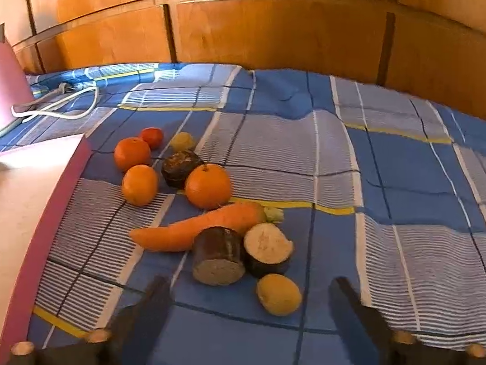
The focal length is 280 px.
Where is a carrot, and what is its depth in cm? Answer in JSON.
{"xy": [225, 218], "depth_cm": 20.1}
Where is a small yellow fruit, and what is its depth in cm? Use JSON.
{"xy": [183, 141], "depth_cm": 29.1}
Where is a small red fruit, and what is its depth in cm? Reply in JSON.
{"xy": [152, 136], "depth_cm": 29.9}
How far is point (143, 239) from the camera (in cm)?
19.5
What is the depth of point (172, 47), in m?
0.46
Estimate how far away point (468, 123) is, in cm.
35.0
